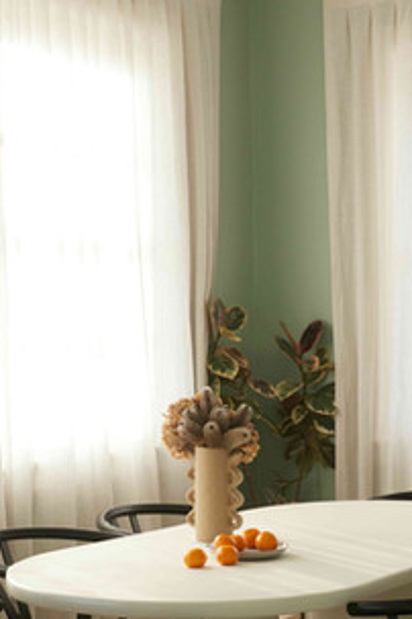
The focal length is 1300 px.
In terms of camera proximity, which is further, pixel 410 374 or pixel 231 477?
pixel 410 374

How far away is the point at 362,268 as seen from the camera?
18.3 ft

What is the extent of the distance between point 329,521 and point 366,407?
5.45 feet

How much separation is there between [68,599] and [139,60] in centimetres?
278

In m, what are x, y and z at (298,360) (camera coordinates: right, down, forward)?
(0.40, 0.22, 5.64)

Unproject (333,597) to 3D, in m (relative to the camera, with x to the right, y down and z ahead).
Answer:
(0.29, 0.66, 2.92)

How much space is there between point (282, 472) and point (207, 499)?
2328 mm

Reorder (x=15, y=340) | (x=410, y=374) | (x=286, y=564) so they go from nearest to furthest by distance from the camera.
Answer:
(x=286, y=564)
(x=15, y=340)
(x=410, y=374)

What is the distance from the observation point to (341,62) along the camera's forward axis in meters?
5.68

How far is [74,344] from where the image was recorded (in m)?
4.72

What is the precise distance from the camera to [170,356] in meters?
5.24

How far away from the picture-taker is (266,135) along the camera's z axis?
235 inches

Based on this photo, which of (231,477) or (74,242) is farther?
(74,242)

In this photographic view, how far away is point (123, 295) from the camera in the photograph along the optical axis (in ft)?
16.3

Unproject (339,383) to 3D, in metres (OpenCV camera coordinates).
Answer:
(0.58, 0.32, 5.64)

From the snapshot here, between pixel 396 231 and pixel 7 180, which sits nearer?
pixel 7 180

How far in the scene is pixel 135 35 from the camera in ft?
16.8

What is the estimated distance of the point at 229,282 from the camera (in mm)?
5819

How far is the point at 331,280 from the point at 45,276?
1572 mm

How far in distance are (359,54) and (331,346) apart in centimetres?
125

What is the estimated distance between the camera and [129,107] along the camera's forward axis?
5055 mm

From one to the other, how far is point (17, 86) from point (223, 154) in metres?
1.43

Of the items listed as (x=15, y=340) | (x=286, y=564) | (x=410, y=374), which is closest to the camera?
(x=286, y=564)
